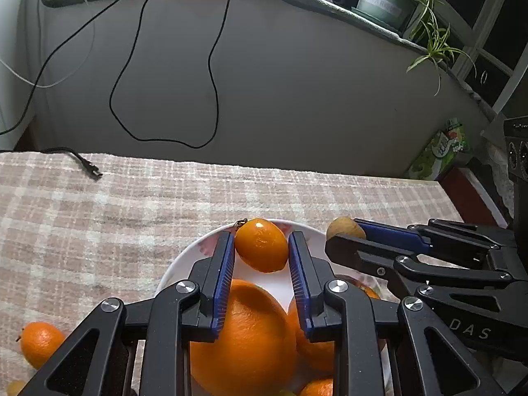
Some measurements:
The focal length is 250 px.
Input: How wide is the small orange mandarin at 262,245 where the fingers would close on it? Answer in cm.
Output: Around 2.8 cm across.
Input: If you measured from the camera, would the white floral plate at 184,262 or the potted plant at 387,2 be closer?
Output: The white floral plate sits closer.
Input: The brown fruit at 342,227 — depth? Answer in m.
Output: 0.150 m, roughly.
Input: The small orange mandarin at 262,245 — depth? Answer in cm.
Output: The camera is 11.1 cm from the small orange mandarin at 262,245.
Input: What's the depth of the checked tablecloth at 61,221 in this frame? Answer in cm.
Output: It's 16.5 cm away.
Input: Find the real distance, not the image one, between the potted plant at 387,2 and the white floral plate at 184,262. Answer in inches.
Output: roughly 25.6 in
